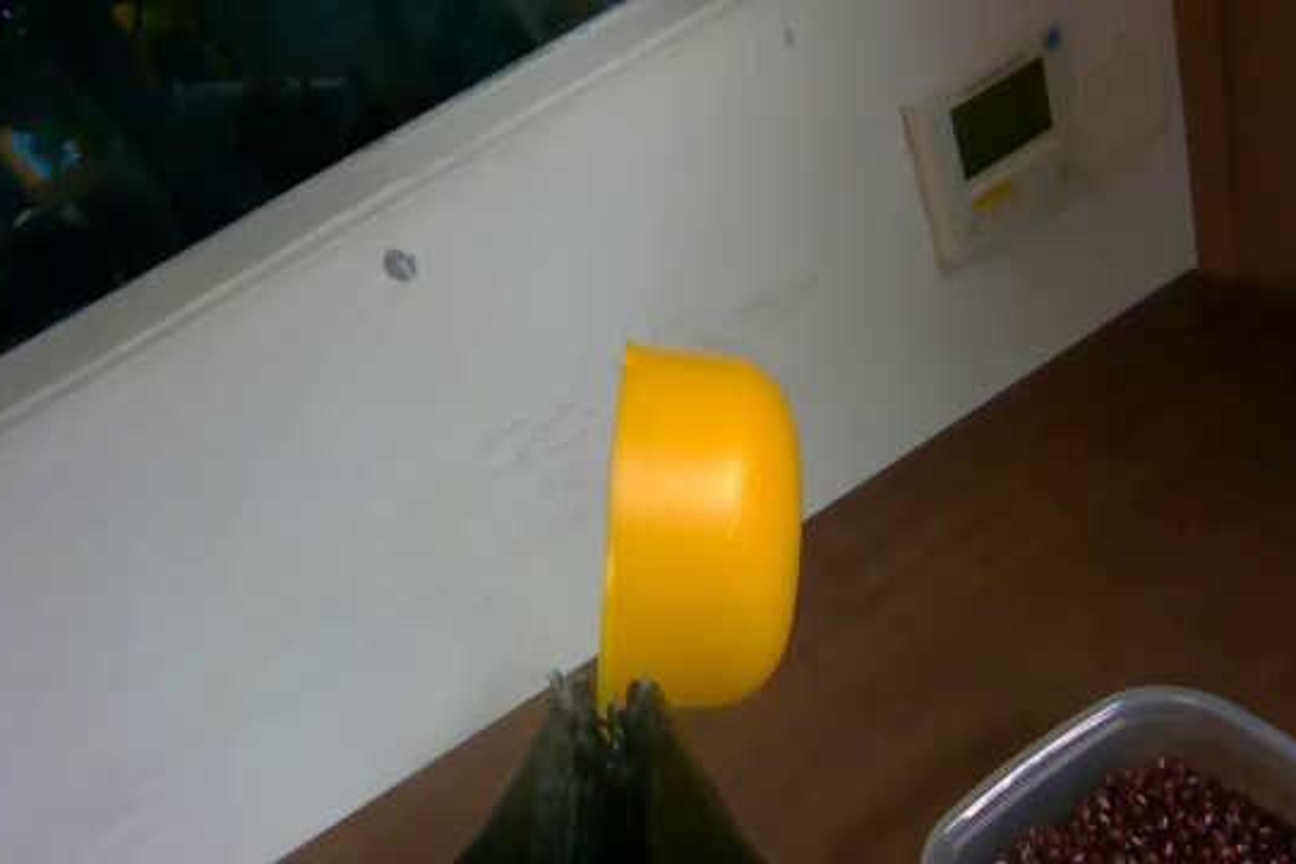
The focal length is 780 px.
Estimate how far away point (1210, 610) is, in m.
0.43
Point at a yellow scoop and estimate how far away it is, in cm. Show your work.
Location: (704, 531)
Edge pixels: (607, 525), (797, 538)
Span in pixels = √((797 − 607)² + (538 − 525)²) = 190 px
Physical span ≈ 2.8 cm
Depth = focal length × physical span / span in pixels = 780 × 2.8 / 190 = 11.5 cm
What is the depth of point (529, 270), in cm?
48.7
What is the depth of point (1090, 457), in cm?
55.9
